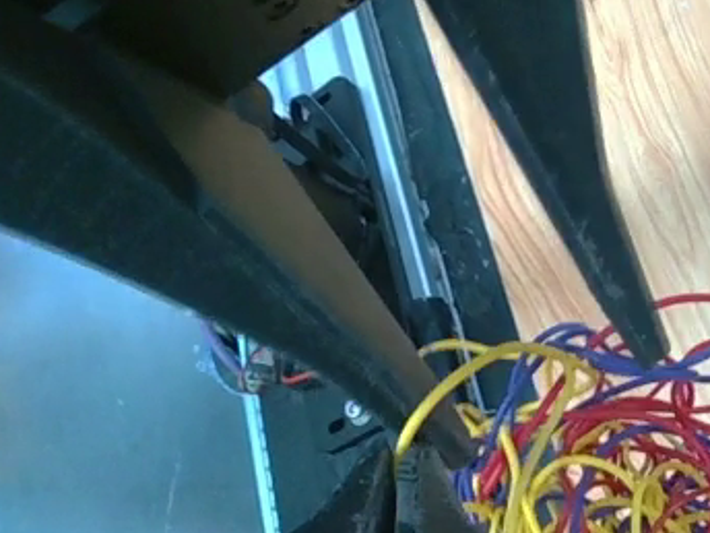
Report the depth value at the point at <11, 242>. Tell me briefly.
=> I'd estimate 0.722 meters.
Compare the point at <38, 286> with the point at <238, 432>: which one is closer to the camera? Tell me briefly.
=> The point at <238, 432>, I think.
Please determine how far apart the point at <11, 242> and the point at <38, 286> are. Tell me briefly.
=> Somewhere around 0.069 meters.
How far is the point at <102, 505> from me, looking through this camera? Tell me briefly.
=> Roughly 0.545 meters from the viewpoint.
